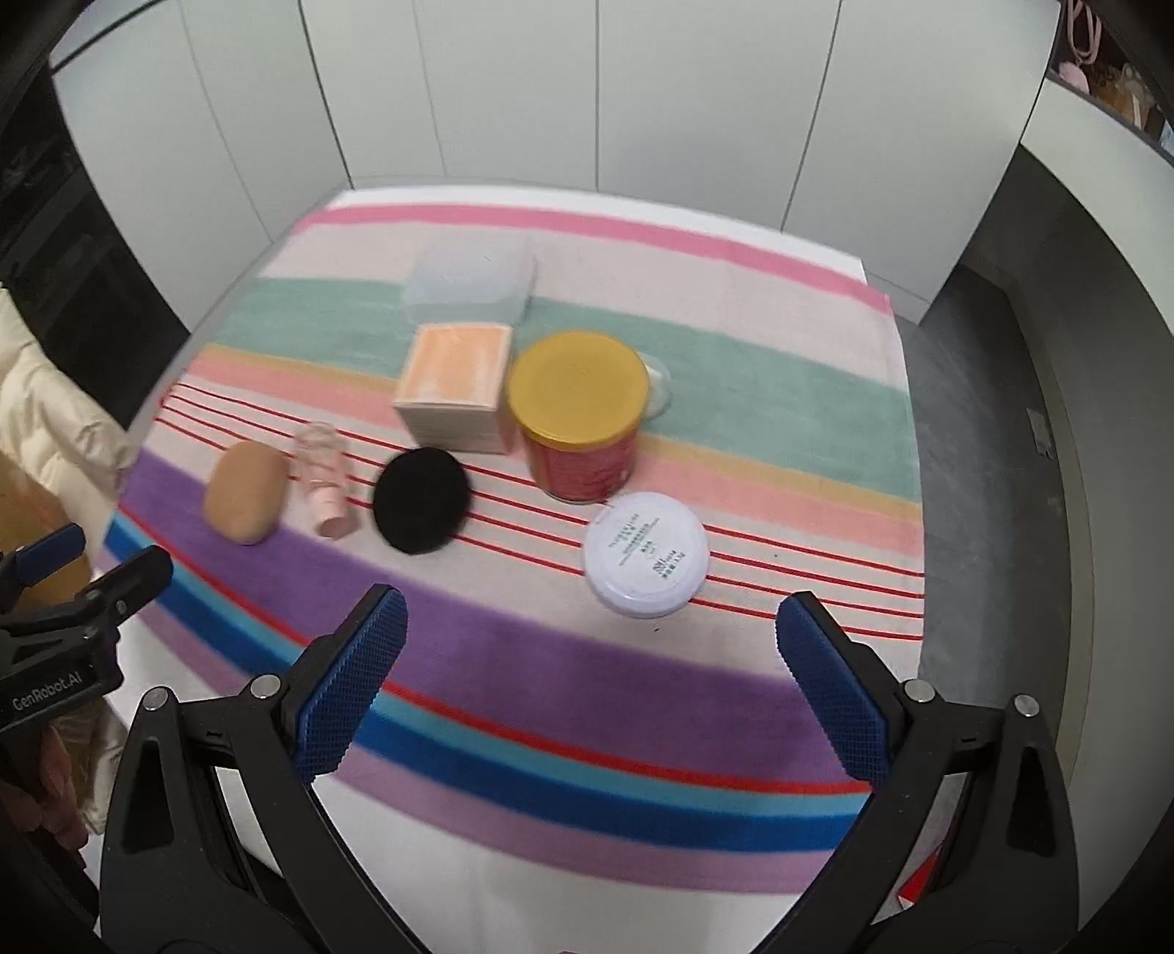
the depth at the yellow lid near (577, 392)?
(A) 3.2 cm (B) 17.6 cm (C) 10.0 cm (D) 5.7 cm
(B)
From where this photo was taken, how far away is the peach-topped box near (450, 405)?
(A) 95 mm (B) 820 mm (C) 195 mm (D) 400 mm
(C)
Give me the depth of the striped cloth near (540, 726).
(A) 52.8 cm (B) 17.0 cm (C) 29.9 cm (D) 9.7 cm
(B)
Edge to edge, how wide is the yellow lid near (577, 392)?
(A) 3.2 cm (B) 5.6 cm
(B)
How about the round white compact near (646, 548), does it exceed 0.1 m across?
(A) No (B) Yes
(A)
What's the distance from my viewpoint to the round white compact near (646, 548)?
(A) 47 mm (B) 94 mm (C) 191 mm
(C)
